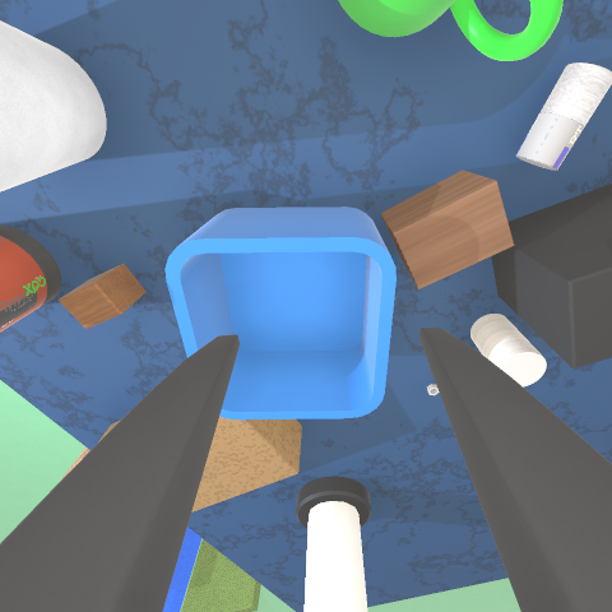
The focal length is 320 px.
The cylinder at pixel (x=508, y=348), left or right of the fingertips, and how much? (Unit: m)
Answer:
Right 0.132 metres
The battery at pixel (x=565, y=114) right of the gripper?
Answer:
Yes
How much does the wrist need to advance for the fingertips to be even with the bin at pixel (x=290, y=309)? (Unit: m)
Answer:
0.131 metres
